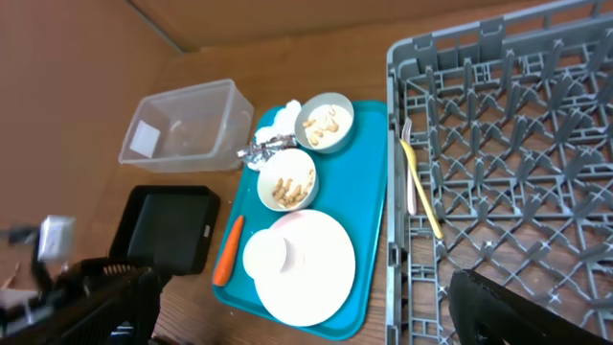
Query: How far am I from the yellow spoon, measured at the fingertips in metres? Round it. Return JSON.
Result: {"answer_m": 0.41}
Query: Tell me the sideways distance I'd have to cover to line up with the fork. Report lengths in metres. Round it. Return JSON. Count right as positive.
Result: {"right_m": 0.16}
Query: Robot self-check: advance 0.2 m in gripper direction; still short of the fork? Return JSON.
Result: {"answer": true}
